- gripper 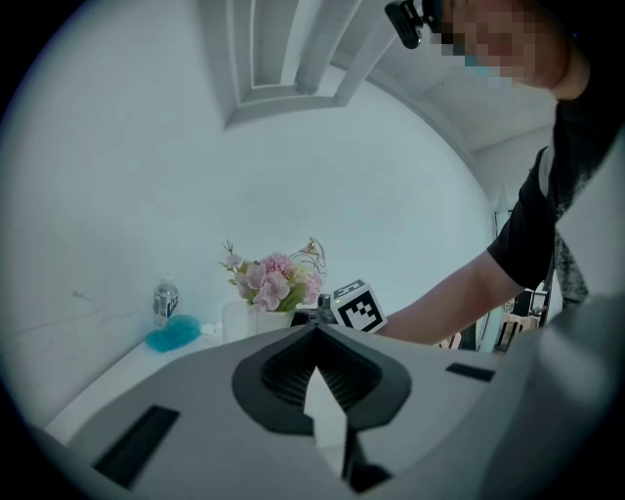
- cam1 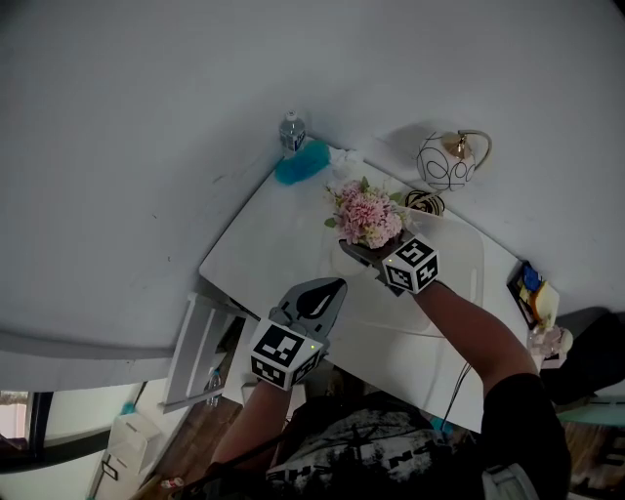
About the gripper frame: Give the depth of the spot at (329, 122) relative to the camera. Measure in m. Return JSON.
{"answer_m": 0.617}
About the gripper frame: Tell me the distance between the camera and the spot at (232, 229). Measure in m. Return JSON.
{"answer_m": 0.503}
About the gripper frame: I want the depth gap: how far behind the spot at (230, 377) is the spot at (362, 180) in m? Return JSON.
{"answer_m": 0.614}
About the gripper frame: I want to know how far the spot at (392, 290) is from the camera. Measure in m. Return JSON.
{"answer_m": 0.704}
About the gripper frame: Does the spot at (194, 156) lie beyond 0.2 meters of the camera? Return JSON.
{"answer": true}
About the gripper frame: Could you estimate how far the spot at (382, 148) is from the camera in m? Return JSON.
{"answer_m": 0.702}
